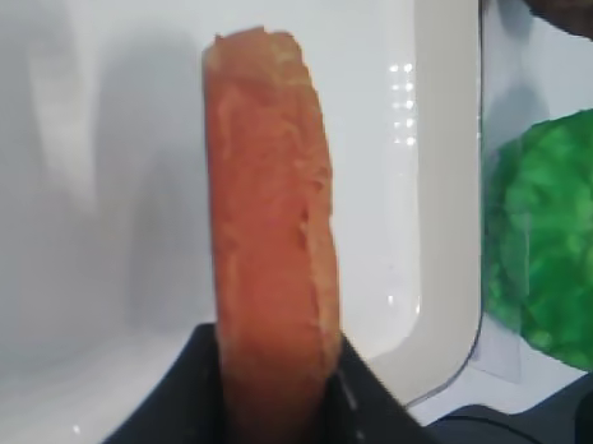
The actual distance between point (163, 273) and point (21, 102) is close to 2.6 inches.
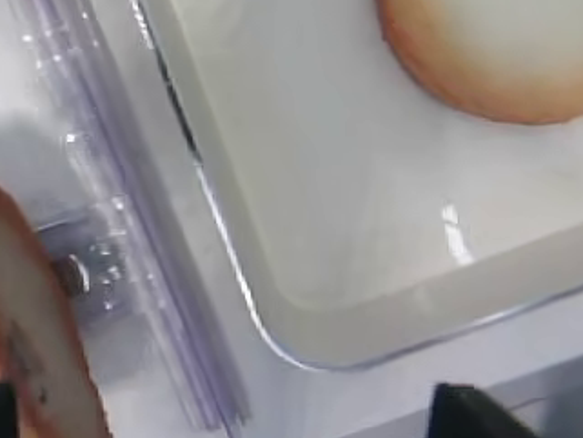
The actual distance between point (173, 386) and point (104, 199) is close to 2.7 inches.
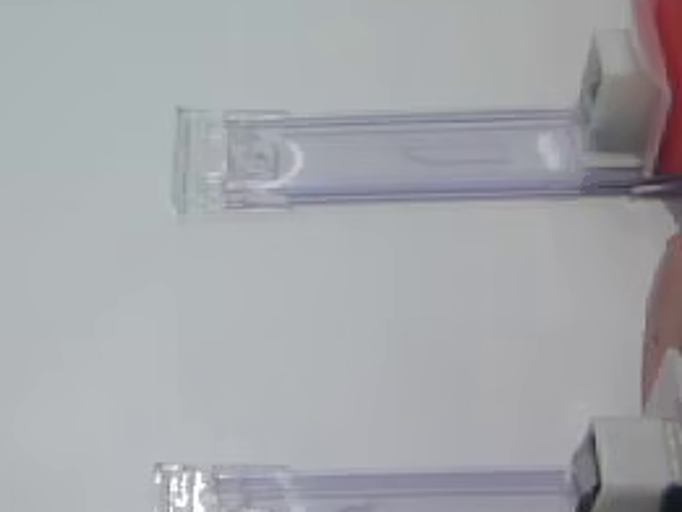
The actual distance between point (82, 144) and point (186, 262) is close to 2.4 inches.
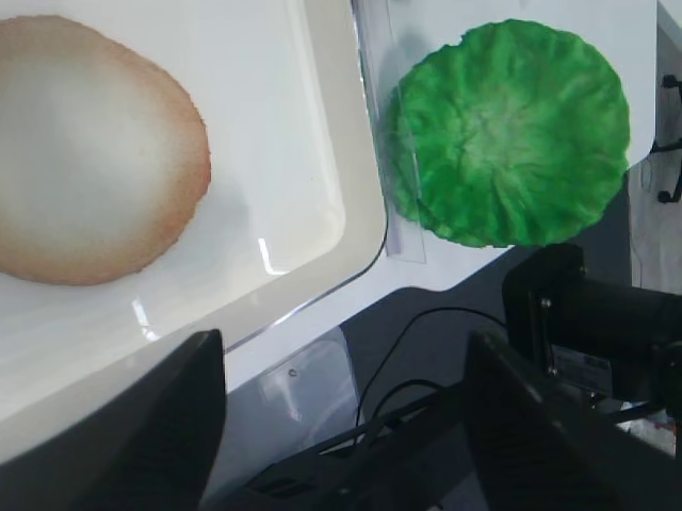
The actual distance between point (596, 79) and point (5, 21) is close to 9.6 inches.
